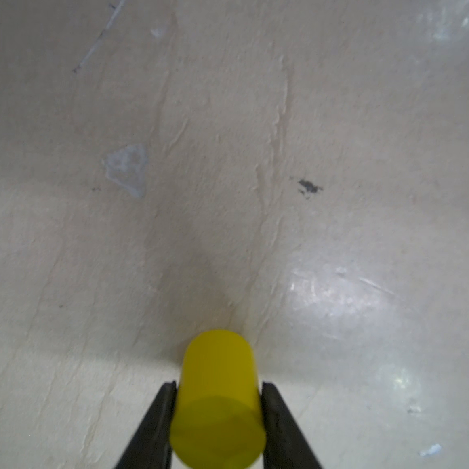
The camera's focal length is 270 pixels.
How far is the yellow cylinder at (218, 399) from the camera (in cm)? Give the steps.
True span ≈ 2.6 cm
Edges: (176, 399), (259, 399)
Span in the image = 259 - 176 = 83 px
Depth = focal length * true span / span in the image = 270 * 2.6 / 83 = 8.5 cm
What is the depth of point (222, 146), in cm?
9.3
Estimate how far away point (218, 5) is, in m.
0.084
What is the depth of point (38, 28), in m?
0.088
